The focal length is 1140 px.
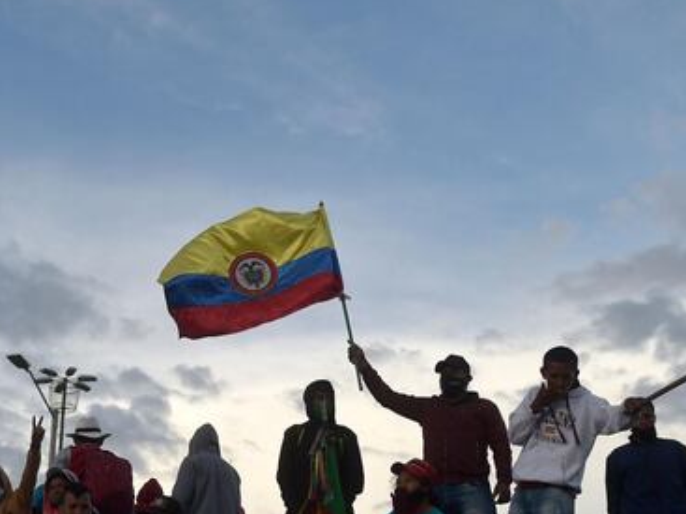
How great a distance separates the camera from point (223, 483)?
375 inches

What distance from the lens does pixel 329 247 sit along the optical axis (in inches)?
459

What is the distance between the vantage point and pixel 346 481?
33.6 feet

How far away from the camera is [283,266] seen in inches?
462

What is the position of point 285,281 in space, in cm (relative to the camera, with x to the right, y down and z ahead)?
(-60, 26, 1169)

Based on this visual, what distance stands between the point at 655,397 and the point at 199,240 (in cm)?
497

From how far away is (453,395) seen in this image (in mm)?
10045

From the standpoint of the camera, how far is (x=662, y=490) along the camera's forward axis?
9127 mm

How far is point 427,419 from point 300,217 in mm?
2961

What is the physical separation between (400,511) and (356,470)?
926mm

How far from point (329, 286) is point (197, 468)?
2746 millimetres

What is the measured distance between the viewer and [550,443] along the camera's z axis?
9414 millimetres

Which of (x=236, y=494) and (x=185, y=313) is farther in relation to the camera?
(x=185, y=313)

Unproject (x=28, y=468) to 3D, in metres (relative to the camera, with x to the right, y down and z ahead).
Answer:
(-2.85, 1.92, 10.22)

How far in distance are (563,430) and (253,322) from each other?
355 centimetres

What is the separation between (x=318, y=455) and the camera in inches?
401

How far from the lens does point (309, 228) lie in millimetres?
11862

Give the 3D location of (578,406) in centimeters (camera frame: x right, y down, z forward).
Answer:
(198, 126, 953)

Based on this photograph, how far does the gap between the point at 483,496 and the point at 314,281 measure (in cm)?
305
